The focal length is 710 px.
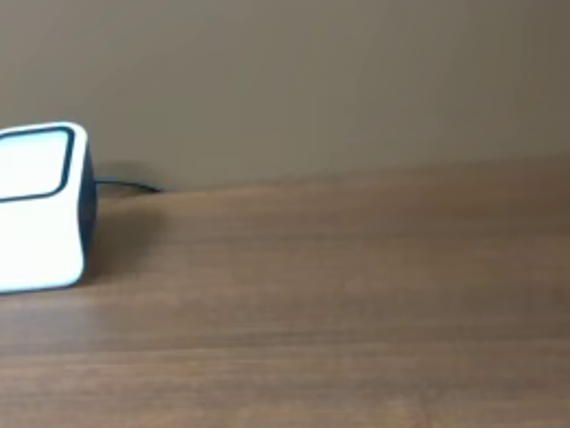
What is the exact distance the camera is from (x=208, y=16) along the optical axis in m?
0.572

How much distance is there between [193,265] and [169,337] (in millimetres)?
87

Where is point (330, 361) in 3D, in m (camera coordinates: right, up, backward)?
(0.025, -0.083, -0.408)

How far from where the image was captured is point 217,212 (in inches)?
23.31

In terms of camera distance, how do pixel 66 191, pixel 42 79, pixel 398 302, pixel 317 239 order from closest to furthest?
pixel 398 302 < pixel 66 191 < pixel 317 239 < pixel 42 79

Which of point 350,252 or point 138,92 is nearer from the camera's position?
point 350,252

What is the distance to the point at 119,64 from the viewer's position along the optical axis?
0.587 metres

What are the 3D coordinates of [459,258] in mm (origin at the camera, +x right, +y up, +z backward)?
(117, -30, -499)

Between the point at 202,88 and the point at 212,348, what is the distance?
257mm

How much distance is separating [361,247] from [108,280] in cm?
18.5

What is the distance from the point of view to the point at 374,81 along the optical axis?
0.602 metres

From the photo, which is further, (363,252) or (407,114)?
(407,114)

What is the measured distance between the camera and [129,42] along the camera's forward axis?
0.580m

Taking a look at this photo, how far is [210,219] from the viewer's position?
22.86 inches

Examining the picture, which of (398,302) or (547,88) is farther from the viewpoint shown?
(547,88)

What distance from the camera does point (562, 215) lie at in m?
0.543

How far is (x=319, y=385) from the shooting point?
391 mm

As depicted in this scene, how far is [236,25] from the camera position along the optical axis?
0.577m

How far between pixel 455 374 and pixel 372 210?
203mm

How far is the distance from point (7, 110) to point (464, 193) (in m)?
0.394

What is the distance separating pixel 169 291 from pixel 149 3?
240 mm

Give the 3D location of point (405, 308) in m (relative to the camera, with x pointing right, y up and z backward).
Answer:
(0.073, -0.059, -0.450)

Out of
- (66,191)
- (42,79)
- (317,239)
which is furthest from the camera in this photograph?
(42,79)
